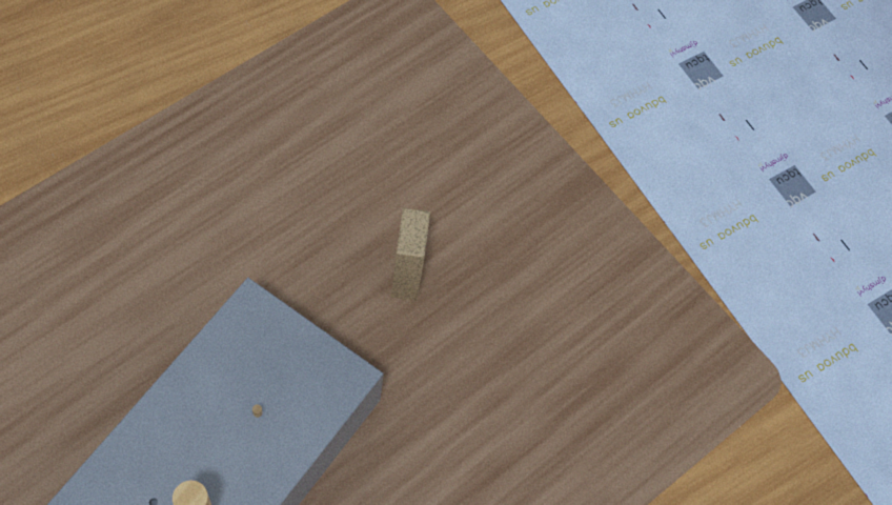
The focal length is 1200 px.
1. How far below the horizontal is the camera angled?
64°
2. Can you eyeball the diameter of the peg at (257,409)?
0.5 cm
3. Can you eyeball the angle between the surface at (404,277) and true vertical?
0°
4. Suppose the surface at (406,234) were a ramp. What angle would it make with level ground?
1°
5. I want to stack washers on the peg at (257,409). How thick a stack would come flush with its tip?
0.6 cm
